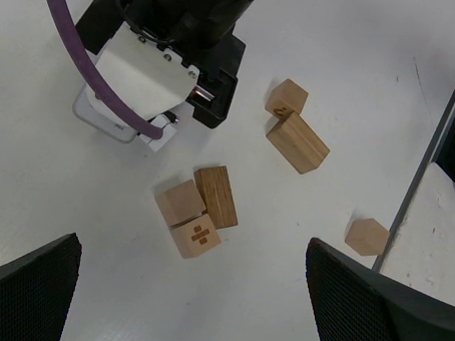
Suppose a detector swapped the horizontal pixel positions of the small cube at x=366, y=238 and the longer tan rectangular block at x=293, y=137, with x growing rightward. Would the x-value it gives the small cube at x=366, y=238 be too small or too large? too small
With x counting up from the image's left edge, would assigning the small cube at x=366, y=238's x to the plain cube at x=181, y=203 by mistake give an x that is too large or too small? too large
If the image is covered over from the top downward, is the longer tan rectangular block at x=293, y=137 hidden before the plain cube at x=181, y=203? yes
Which way do you tap the plain cube at x=181, y=203, right or left in this view, to close the gap between it and the longer tan rectangular block at x=293, y=137? right
